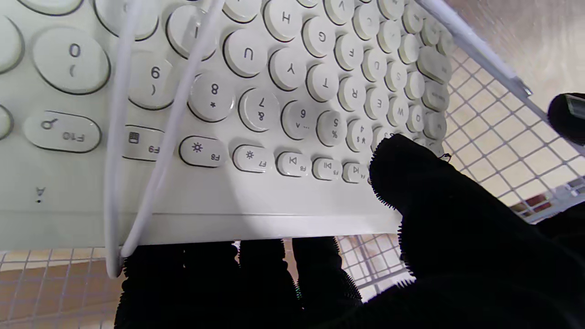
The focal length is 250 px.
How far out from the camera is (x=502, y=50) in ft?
0.798

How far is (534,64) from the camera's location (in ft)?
0.881

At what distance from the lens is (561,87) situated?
0.317 metres

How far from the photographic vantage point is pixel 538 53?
25.7 cm

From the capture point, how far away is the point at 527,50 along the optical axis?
9.84 inches

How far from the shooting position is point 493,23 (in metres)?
0.214

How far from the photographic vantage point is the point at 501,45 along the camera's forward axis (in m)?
0.237
